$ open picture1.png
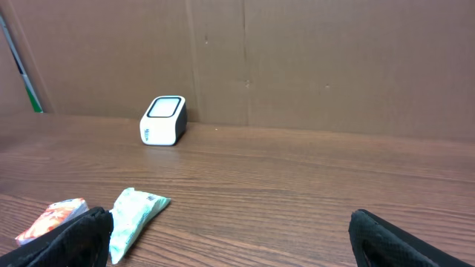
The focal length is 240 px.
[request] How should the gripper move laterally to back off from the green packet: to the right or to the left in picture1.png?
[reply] right
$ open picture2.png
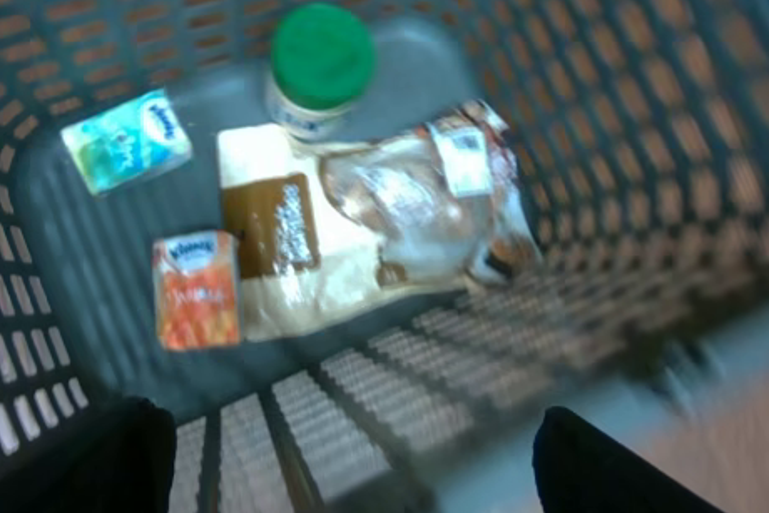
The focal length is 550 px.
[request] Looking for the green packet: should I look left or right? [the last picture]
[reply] left
